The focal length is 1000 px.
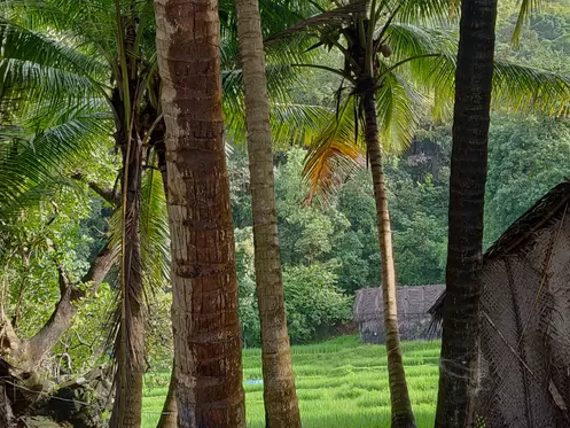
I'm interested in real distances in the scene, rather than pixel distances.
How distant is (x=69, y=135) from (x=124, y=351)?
15.0 ft

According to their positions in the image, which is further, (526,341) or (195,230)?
(526,341)

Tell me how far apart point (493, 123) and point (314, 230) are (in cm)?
839

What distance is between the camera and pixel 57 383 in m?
18.9

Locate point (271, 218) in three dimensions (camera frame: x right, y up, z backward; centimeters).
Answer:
(-11, -4, -914)

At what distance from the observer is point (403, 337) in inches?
1540

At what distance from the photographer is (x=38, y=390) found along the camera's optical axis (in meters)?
16.8

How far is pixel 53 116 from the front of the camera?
17.7 m

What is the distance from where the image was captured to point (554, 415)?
1381 centimetres

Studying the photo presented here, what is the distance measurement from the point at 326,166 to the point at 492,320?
552cm

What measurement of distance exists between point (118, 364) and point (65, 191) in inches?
292

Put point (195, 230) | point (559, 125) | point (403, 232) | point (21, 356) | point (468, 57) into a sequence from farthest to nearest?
point (403, 232), point (559, 125), point (21, 356), point (468, 57), point (195, 230)

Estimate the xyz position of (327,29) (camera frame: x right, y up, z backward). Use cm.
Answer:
(61, 262, -1420)

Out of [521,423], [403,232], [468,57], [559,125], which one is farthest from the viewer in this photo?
[403,232]

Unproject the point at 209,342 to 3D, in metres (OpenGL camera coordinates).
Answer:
(-0.34, -0.60, -4.76)

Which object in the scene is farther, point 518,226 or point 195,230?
point 518,226

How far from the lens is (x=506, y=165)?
36.4m

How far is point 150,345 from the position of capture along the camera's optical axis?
70.9 ft

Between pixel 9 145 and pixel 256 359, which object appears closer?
pixel 9 145

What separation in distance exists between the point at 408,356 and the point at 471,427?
92.9 ft

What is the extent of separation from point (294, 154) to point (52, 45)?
2849cm

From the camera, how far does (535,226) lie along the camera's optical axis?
1409cm

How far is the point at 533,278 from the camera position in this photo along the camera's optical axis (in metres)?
14.1
